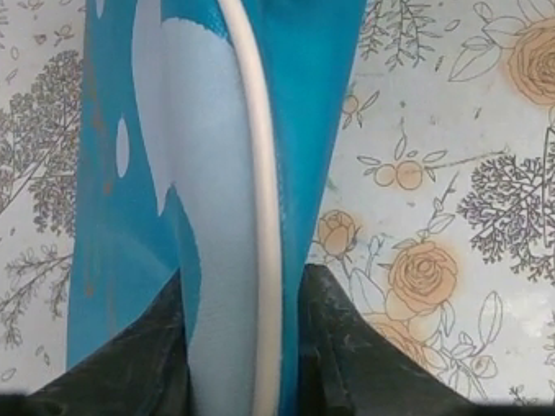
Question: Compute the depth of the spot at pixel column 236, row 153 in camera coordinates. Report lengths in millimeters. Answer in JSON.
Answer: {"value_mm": 96}

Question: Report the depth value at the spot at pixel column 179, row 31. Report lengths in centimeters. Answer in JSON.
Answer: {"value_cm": 10.0}

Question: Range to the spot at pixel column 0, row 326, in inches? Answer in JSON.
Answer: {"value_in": 12.6}

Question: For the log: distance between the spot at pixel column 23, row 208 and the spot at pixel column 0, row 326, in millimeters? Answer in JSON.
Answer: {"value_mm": 56}

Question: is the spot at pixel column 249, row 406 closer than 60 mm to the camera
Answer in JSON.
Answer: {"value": false}

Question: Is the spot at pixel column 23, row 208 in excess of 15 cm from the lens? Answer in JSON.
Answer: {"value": true}

